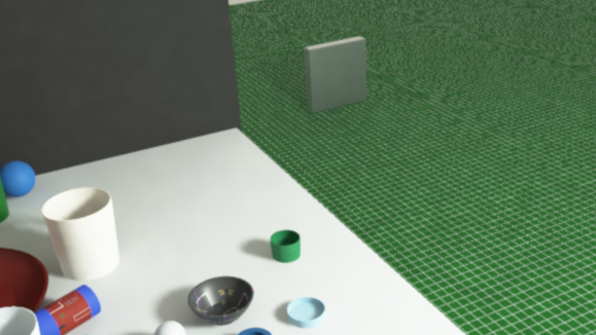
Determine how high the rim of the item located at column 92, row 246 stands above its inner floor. 0.102 metres
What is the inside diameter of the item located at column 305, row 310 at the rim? 0.048 metres
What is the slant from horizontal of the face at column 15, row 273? 21°
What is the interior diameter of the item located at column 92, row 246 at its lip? 0.095 metres
